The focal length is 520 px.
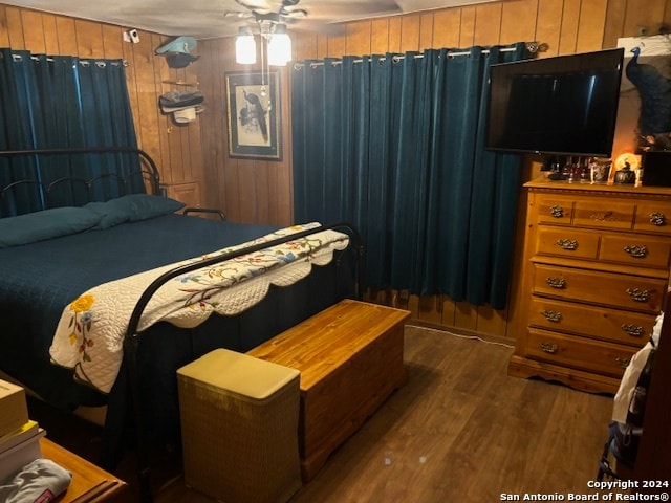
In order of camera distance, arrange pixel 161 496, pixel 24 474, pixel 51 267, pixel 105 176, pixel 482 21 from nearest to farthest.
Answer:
pixel 24 474
pixel 161 496
pixel 51 267
pixel 482 21
pixel 105 176

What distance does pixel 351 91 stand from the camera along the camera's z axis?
371cm

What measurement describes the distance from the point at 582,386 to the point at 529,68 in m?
1.78

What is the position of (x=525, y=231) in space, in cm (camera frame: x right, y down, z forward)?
(115, -12, 315)

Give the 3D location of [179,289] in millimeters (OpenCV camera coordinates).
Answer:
(-615, 151, 2064)

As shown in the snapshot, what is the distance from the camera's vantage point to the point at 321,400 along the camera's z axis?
2180mm

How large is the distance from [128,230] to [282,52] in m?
1.52

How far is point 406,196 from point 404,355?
3.60ft

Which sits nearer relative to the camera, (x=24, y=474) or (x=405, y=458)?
(x=24, y=474)

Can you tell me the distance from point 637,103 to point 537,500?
2.14 metres

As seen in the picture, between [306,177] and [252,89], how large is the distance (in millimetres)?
891

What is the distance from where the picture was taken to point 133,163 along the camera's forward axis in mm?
4098

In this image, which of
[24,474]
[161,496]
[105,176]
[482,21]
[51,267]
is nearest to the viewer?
[24,474]

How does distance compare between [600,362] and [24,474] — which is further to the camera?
[600,362]

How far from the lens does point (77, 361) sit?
1976mm

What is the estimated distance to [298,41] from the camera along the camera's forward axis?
3.96m

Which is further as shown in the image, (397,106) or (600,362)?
(397,106)

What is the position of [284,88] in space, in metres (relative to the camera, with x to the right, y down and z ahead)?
(-0.40, -1.28, 4.11)

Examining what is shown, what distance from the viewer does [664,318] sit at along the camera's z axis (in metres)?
1.25

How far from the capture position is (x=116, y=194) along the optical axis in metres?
4.06

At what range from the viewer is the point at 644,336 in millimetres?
2652

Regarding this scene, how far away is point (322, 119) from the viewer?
12.8 feet

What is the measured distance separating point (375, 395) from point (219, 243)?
1.23 m
